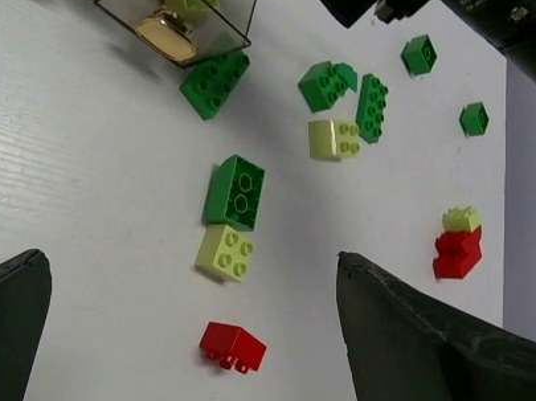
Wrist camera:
Along the gripper's pointing direction, how far is the fingertip plane from the red lego at (233,347) (centimetres)?
Approx. 6.4 centimetres.
With respect to the gripper, is the red lego at (233,347) located on the left or on the right?
Right, that's it.
